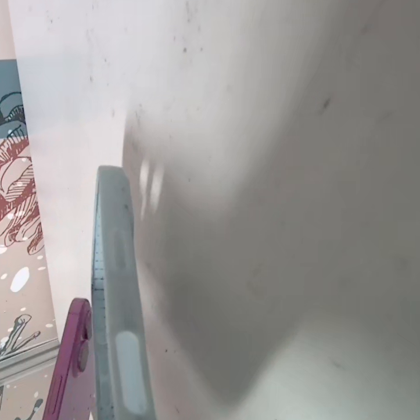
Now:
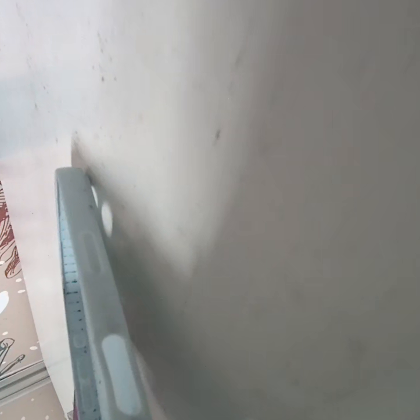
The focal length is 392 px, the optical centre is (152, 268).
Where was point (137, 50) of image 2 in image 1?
[235, 20]
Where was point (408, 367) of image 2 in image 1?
out of view
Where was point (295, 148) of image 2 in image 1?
out of view
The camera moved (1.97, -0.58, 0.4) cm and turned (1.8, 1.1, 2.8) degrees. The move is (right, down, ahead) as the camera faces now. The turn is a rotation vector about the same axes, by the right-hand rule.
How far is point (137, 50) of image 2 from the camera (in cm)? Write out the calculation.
Match in image 1: (235, 20)
Lens distortion: small, but non-square pixels can throw off triangulation
Depth ≈ 9.6 cm
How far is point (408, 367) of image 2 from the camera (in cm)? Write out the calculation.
Match in image 1: out of view, so can't triangulate
Depth ≈ 5.8 cm
